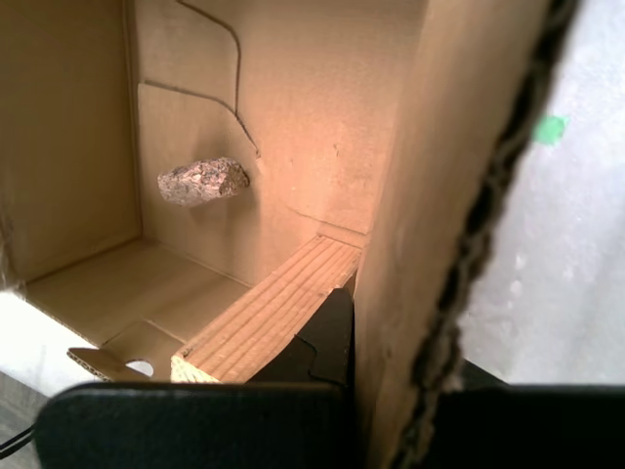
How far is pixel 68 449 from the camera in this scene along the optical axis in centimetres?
3.6

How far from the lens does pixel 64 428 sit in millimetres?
36

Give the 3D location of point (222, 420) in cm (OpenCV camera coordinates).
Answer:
(-0.9, 1.7, 3.6)

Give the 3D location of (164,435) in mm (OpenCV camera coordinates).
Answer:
(-15, 19, 36)

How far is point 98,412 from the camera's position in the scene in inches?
1.39

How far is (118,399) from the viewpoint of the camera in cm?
3.5

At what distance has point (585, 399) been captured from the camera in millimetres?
35

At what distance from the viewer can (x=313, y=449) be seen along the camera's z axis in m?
0.04

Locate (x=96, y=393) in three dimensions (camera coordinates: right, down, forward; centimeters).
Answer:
(-2.1, 1.5, 3.5)

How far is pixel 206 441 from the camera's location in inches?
1.44

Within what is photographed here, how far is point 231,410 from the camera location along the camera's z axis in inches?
1.39

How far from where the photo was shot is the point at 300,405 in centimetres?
3.5
